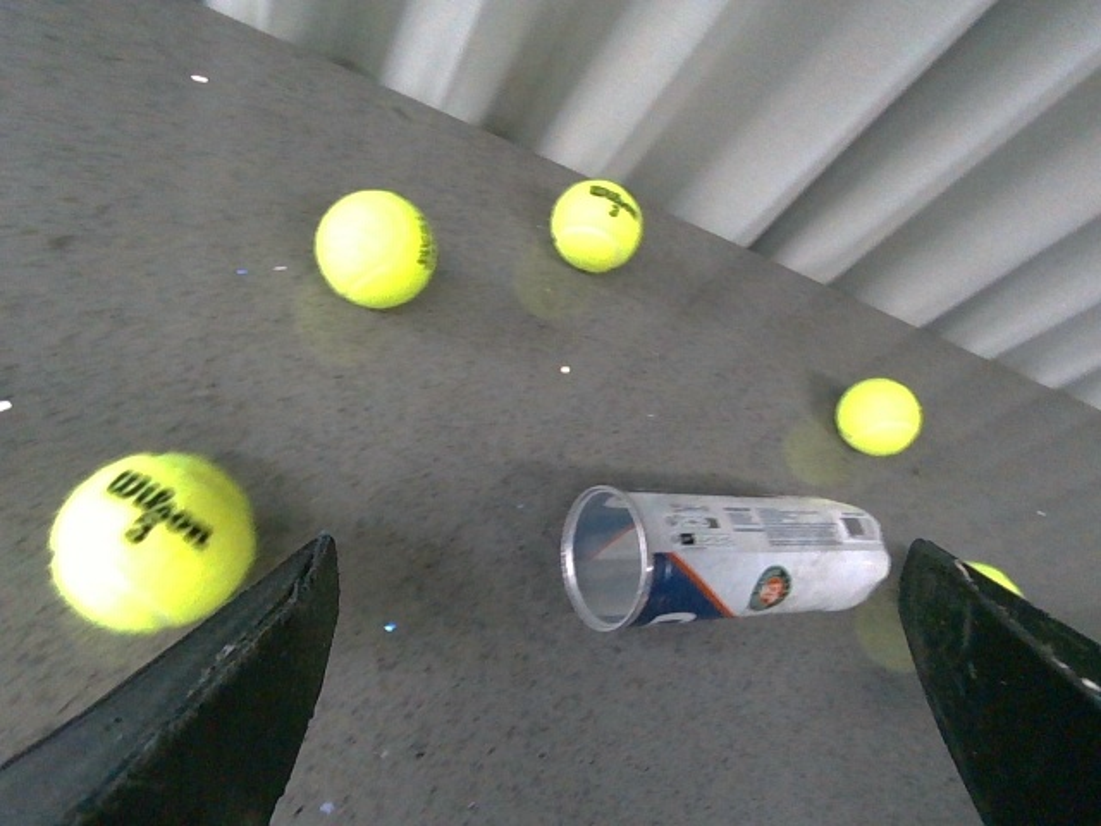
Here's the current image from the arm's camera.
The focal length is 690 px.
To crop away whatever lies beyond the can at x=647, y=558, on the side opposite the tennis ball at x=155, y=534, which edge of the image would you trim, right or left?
Right.
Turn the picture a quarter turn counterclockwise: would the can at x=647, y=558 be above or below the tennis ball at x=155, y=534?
Above.
